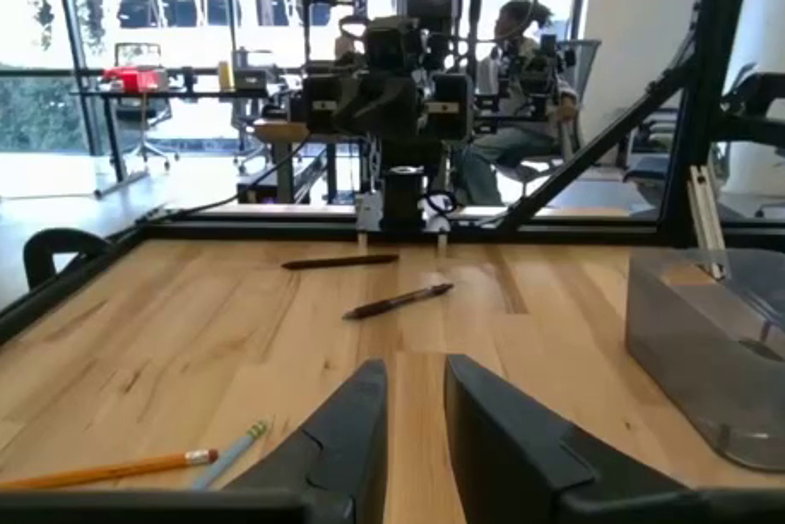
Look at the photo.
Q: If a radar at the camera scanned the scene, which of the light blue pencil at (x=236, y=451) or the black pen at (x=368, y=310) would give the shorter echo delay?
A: The light blue pencil
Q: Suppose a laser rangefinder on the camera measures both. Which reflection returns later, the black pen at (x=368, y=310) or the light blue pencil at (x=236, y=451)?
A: The black pen
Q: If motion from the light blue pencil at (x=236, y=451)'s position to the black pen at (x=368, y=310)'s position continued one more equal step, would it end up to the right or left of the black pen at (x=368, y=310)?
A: Right
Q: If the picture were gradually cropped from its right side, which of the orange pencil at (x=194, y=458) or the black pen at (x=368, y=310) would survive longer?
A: The orange pencil
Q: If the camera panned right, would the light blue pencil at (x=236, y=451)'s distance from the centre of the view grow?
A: Yes
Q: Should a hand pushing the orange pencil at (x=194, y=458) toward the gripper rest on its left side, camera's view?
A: Yes
